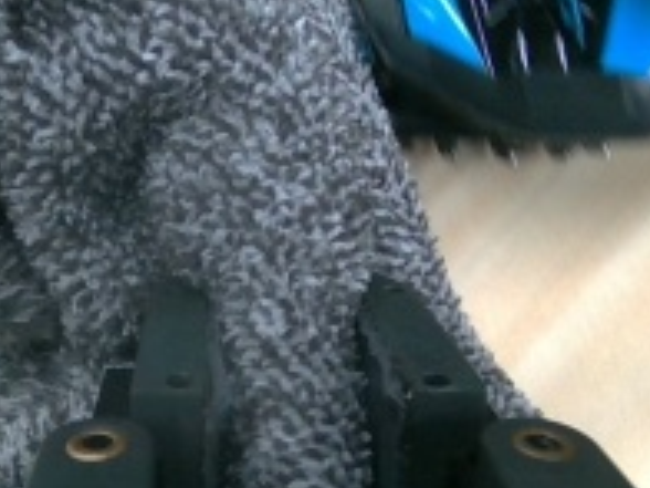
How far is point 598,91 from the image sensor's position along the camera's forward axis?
0.125 metres

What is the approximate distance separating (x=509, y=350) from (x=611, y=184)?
0.141 ft

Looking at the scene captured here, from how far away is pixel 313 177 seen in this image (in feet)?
0.278

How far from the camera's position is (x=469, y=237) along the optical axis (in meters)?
0.146

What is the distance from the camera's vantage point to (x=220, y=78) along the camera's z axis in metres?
0.083

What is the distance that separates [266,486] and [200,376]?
0.014 metres

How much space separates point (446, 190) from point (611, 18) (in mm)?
40

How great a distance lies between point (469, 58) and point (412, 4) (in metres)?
0.013

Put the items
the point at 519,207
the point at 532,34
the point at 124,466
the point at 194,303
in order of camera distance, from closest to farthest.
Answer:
1. the point at 124,466
2. the point at 194,303
3. the point at 532,34
4. the point at 519,207

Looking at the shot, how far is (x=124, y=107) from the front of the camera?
0.081 m

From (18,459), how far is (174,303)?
0.028 m

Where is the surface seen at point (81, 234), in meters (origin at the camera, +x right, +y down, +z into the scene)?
(-0.029, -0.001, 0.084)

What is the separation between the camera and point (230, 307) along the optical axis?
8.1 cm

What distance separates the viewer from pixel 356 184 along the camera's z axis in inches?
3.50

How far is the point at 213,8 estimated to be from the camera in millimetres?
81

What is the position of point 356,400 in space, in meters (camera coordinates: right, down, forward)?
(0.003, 0.017, 0.080)

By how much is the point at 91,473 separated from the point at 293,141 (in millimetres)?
44

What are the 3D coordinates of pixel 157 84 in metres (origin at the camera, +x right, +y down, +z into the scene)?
(-0.019, -0.018, 0.081)

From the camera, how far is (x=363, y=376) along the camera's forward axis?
0.080 metres

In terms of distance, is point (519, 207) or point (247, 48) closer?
point (247, 48)

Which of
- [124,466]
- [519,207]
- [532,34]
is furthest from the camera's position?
[519,207]

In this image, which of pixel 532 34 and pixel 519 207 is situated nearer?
pixel 532 34

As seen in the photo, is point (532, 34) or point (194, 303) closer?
point (194, 303)
